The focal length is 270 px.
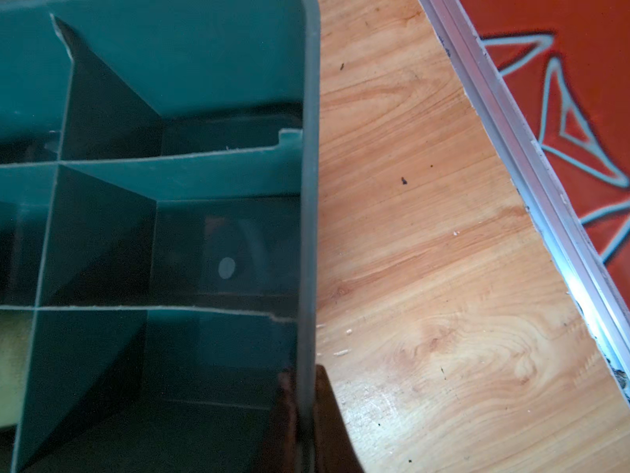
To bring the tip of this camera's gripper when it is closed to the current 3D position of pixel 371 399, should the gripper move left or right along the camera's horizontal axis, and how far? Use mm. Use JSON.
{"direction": "right", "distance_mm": 43}

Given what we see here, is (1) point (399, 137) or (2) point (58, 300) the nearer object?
(2) point (58, 300)

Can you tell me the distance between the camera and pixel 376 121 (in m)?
0.205

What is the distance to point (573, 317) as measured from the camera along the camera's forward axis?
0.195 metres

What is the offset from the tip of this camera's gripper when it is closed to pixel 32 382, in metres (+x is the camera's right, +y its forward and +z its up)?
(-0.111, 0.010, -0.008)

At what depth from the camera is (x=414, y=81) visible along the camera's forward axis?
0.686ft

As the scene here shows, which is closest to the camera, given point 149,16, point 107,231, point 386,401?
point 149,16

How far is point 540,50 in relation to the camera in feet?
0.726

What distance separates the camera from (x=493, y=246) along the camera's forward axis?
7.79 inches

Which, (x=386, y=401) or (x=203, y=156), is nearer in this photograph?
(x=203, y=156)

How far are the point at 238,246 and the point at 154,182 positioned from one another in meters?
0.064

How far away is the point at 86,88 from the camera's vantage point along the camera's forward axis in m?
0.125

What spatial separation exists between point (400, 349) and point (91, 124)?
0.221 meters

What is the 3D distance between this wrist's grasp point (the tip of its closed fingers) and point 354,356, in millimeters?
101

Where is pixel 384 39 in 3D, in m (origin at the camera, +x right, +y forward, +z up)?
(0.056, 0.212, 0.149)

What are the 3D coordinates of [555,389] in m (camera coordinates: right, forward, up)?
(0.162, 0.189, -0.097)

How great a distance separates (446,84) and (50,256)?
26.9 cm

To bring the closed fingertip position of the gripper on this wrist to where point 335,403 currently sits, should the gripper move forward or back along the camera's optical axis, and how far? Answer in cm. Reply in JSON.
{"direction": "back", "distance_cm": 2.0}

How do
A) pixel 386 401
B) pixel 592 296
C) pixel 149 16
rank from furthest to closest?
pixel 592 296
pixel 386 401
pixel 149 16

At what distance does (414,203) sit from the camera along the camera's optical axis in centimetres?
19.9

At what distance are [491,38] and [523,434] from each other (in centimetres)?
29.5

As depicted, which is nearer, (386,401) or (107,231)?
(107,231)

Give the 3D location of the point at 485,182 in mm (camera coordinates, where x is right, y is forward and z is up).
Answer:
(127, 203, 38)

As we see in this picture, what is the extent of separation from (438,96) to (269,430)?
0.759 feet

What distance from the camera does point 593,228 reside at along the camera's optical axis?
0.228 meters

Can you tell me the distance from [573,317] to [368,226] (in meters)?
0.154

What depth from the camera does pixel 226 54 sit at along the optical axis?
0.438 ft
